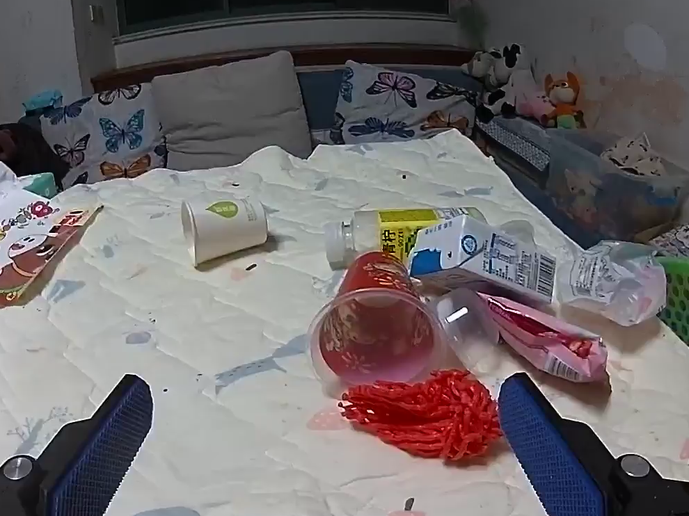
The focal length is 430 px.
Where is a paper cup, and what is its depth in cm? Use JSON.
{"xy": [216, 225], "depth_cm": 43.2}
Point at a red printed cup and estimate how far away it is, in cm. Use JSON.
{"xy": [374, 332], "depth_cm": 30.9}
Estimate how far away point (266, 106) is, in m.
1.625
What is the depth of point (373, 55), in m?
1.975
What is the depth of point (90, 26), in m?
1.747
